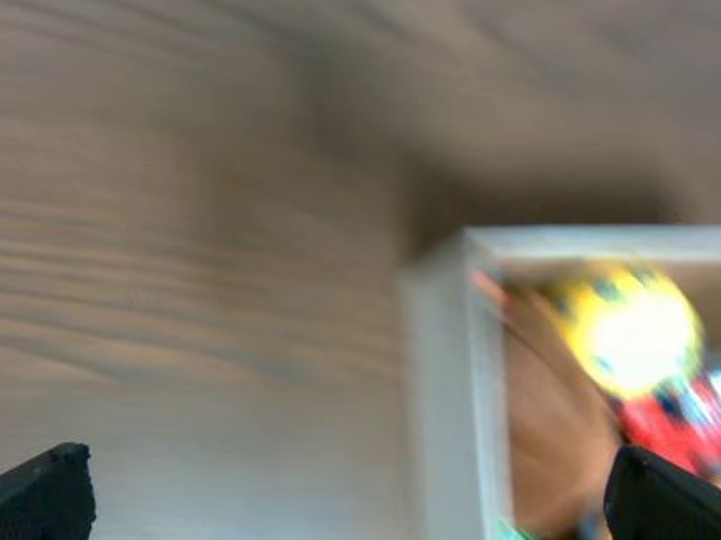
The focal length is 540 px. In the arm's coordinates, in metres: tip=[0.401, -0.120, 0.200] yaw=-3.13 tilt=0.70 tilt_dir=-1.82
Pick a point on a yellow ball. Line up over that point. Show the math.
Yellow ball: pixel (624, 313)
Going straight down, the gripper lands at: (261, 425)
Gap right in the image ≈ 0.164 m
Gap up in the image ≈ 0.055 m
Image right, in the arm's axes = (cos(yaw), sin(yaw)) = (cos(-3.13), sin(-3.13)) = (-1.000, -0.012)
Image up, in the arm's axes = (-sin(yaw), cos(yaw)) = (0.012, -1.000)
Move = gap right × image right + gap up × image up = 0.164 × (-1.000, -0.012) + 0.055 × (0.012, -1.000) = (-0.163, -0.057) m
New position = tip + move = (0.401, -0.120) + (-0.163, -0.057) = (0.238, -0.177) m
Length of the move = √((-0.163)² + (-0.057)²) = 0.173 m
Lined up to begin with (within 0.02 m)? 0.173 ≥ 0.02, so no
